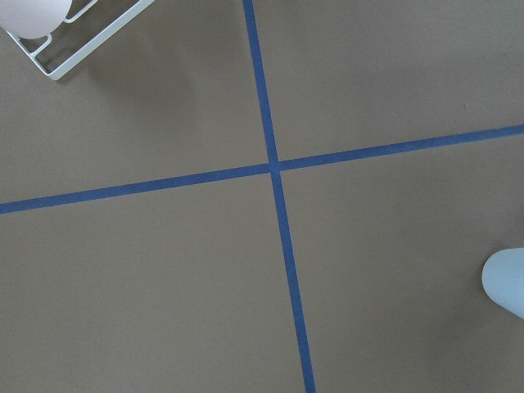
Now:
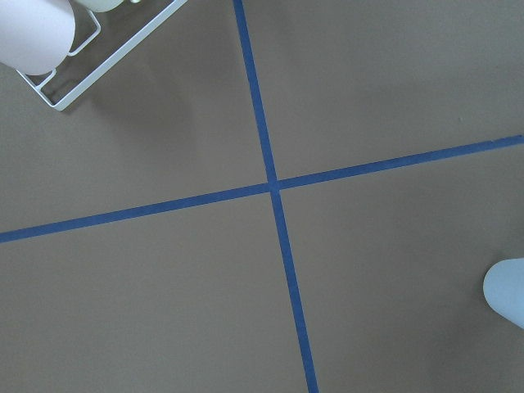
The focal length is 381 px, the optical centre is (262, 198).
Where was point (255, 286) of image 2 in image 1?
[251, 268]
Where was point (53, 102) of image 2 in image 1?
[48, 71]
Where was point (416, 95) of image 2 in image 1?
[422, 79]
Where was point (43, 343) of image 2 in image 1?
[32, 320]
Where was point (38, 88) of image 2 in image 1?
[32, 56]
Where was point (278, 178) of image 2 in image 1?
[279, 159]
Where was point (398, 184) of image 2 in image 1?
[400, 169]
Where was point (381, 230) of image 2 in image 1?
[382, 215]
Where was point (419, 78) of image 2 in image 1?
[426, 62]
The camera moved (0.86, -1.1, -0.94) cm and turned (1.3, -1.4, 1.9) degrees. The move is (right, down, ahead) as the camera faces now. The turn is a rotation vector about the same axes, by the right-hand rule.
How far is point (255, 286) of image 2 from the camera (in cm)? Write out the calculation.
In image 1: (251, 268)
Lens distortion: small
Corrected for the turn = (251, 268) rotated by (-1.3, 1.4, -1.9) degrees = (263, 277)
Shift in y = 277 − 286 = -9 px, too small to triangulate
Depth by eye ≈ 38.9 cm
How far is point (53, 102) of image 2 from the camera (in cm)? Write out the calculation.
In image 1: (48, 71)
Lens distortion: small
Corrected for the turn = (48, 71) rotated by (-1.3, 1.4, -1.9) degrees = (58, 89)
Shift in y = 89 − 102 = -13 px
Pixels from centre = 89 − 198 = -109 px
Depth = (focal length × move down − pixels from centre × move ahead) ÷ shift = (381 × (-1.1) − (-109) × (-0.94)) ÷ (-13) = (-419.1 − 102.46) ÷ (-13) = -521.56 ÷ (-13) = 40.1 cm
